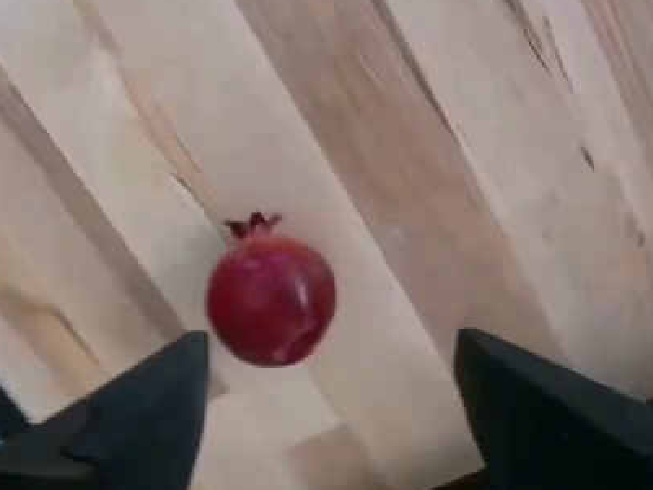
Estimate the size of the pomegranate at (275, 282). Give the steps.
Physical size ≈ 4.7 cm
Edges: (253, 363), (289, 236)
Size in the image = √((289 - 253)² + (363 - 236)²) = 132 px
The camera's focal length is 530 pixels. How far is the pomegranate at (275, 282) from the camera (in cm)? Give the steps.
Depth = focal length × physical size / size in the image = 530 × 4.7 / 132 = 18.9 cm
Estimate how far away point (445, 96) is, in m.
0.199
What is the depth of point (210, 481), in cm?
25.7
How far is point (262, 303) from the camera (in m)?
0.177
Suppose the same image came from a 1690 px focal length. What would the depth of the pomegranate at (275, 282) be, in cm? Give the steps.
Depth = focal length × physical size / size in the image = 1690 × 4.7 / 132 = 60.2 cm
